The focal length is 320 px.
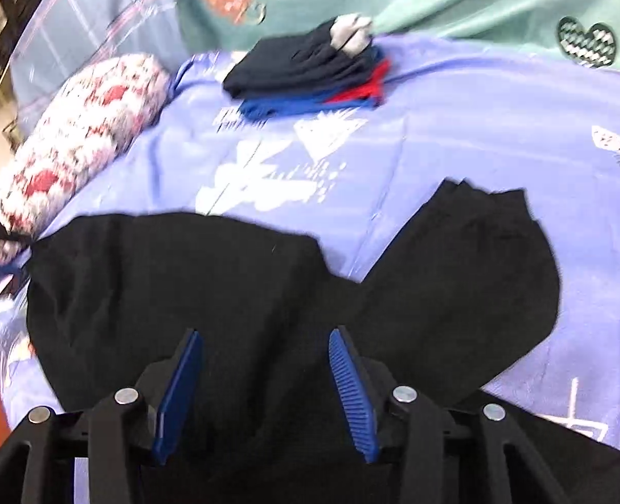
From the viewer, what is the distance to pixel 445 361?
17.9 cm

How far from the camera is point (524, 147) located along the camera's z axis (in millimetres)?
287

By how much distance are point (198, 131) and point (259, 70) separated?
18.2 centimetres

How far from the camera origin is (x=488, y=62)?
1.185 ft

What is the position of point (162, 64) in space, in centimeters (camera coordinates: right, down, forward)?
(-37.7, -50.9, 67.0)

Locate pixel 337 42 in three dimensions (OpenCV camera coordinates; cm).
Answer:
(4.6, -27.3, 34.7)

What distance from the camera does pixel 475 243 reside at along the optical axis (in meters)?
0.230

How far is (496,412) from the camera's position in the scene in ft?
0.222

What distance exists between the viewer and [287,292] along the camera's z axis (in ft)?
0.800

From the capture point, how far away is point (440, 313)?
201 mm

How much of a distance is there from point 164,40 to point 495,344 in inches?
36.32

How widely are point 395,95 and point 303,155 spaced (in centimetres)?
16.8

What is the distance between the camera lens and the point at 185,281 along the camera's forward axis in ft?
0.890

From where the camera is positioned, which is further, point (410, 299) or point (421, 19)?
point (421, 19)

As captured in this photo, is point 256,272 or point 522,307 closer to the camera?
point 522,307

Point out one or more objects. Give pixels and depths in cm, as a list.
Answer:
- floral pillow [88,135]: 53.4 cm
- pants [180,289]: 26.8 cm

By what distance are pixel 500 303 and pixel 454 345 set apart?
49 millimetres

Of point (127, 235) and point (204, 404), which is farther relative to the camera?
point (127, 235)
